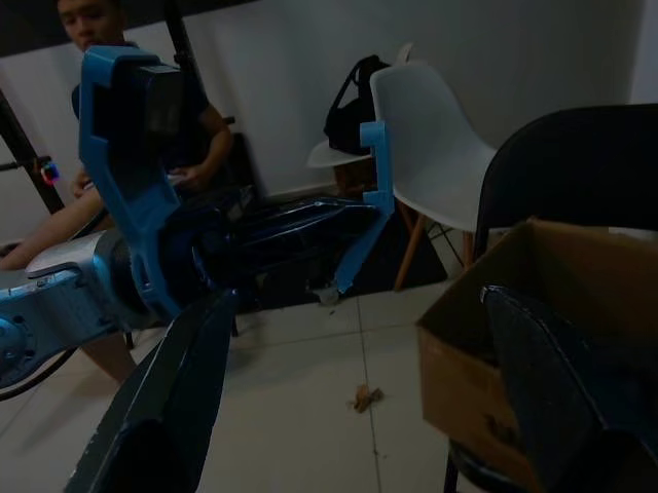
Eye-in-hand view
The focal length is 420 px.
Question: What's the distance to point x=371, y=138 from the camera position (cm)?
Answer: The distance between the lens and point x=371, y=138 is 19.5 centimetres.

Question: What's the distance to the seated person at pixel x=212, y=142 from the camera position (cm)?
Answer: The distance between the lens and the seated person at pixel x=212, y=142 is 145.9 centimetres.

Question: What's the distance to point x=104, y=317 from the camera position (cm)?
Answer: The distance between the lens and point x=104, y=317 is 21.9 centimetres.

